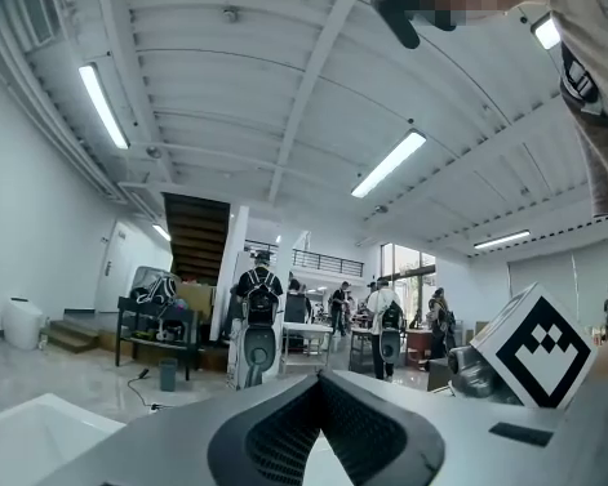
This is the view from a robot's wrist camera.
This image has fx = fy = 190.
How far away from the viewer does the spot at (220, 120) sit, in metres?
2.003
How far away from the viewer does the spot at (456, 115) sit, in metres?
1.431
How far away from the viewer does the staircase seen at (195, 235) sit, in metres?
3.778
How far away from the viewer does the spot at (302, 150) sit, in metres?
2.368
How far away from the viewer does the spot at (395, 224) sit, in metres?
3.797
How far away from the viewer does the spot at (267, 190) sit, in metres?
3.265
